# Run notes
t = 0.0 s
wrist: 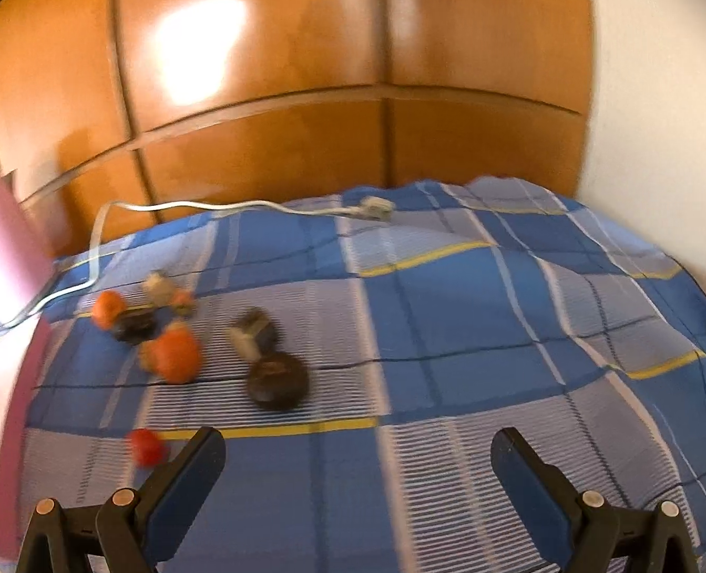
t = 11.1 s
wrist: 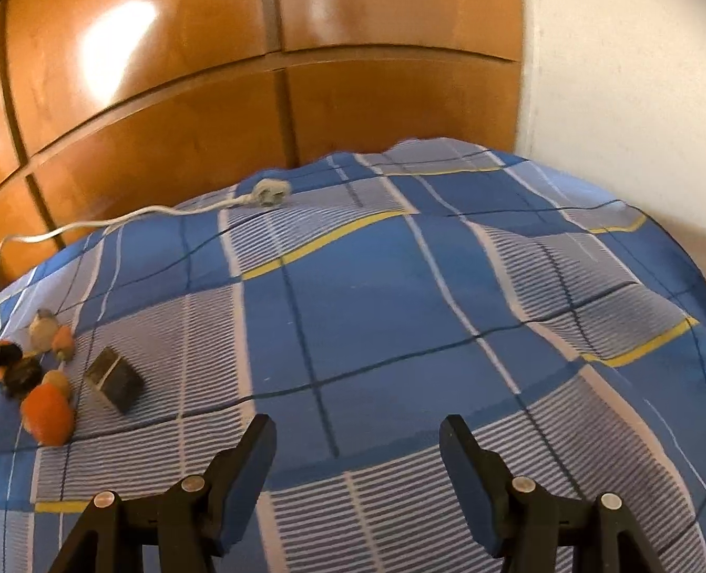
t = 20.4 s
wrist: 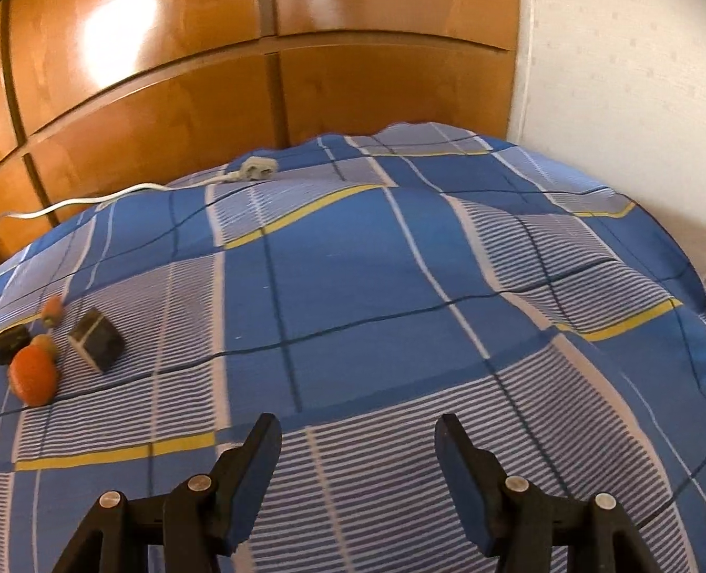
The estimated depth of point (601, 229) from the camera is 10.2 inches.
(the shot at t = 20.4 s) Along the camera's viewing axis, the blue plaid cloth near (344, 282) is 7.9 inches out.
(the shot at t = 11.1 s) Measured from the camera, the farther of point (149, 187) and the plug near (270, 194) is point (149, 187).
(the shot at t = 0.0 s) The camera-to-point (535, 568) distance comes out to 3.6 inches.
